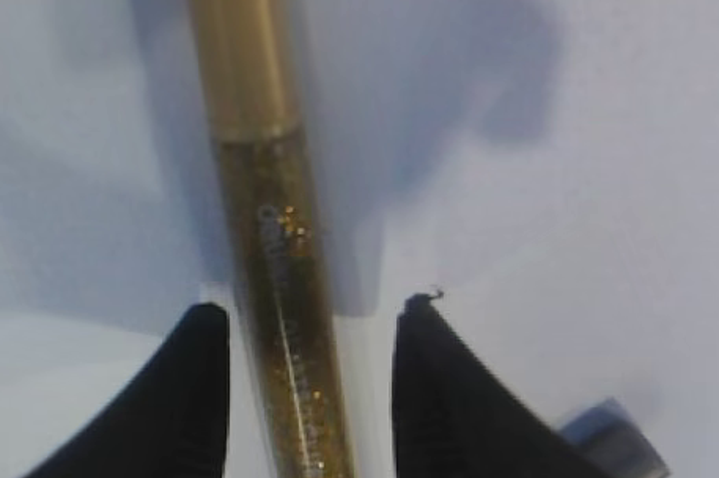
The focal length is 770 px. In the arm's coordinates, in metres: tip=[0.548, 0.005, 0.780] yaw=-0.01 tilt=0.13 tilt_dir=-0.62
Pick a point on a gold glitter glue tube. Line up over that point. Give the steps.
Gold glitter glue tube: pixel (266, 228)
Going straight down, the gripper lands at: (312, 349)
Error right in the picture ≈ -0.006 m
Error up in the picture ≈ 0.022 m
Picture right, in the arm's axes = (cos(yaw), sin(yaw)) = (cos(-0.01), sin(-0.01)) = (1.000, -0.010)
Picture up, in the arm's axes = (-sin(yaw), cos(yaw)) = (0.010, 1.000)
Move = error right × picture right + error up × picture up = -0.006 × (1.000, -0.010) + 0.022 × (0.010, 1.000) = (-0.006, 0.022) m
Target = tip + move = (0.548, 0.005) + (-0.006, 0.022) = (0.542, 0.027) m
Distance to move = √((-0.006)² + 0.022²) = 0.023 m
Lined up before the move (within 0.02 m)? 0.023 ≥ 0.02, so no
